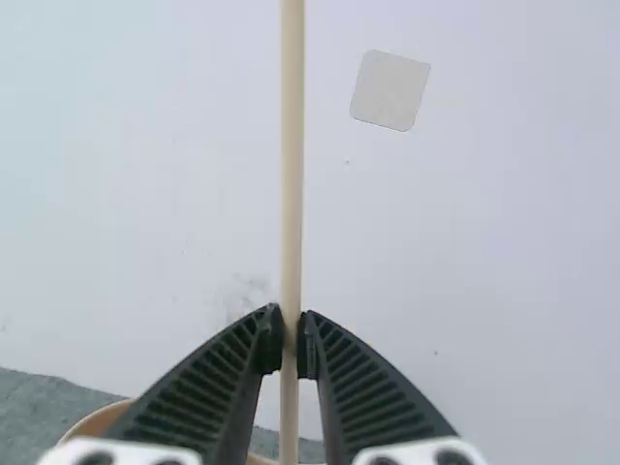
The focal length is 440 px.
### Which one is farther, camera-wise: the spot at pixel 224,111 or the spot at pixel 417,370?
The spot at pixel 417,370.

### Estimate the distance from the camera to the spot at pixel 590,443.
46.0 centimetres.

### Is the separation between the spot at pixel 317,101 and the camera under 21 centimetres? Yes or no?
No.

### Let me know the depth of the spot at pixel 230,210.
41.8 centimetres.

